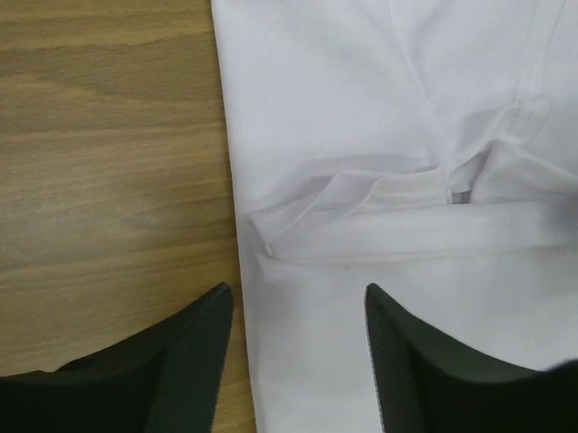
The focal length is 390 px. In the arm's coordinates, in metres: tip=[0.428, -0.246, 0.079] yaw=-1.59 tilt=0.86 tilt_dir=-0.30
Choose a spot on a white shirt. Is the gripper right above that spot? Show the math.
White shirt: at (390, 120)
Where the gripper would land: (269, 275)
Gap right in the picture ≈ 0.062 m
Gap up in the picture ≈ 0.080 m
Picture right, in the arm's axes = (cos(yaw), sin(yaw)) = (cos(-1.59), sin(-1.59)) = (-0.019, -1.000)
Picture up, in the arm's axes = (-sin(yaw), cos(yaw)) = (1.000, -0.019)
Move = gap right × picture right + gap up × picture up = 0.062 × (-0.019, -1.000) + 0.080 × (1.000, -0.019) = (0.079, -0.064) m
Target = tip + move = (0.428, -0.246) + (0.079, -0.064) = (0.507, -0.310) m
Length of the move = √(0.079² + (-0.064)²) = 0.102 m
Lined up (within 0.02 m)? 0.102 ≥ 0.02, so no
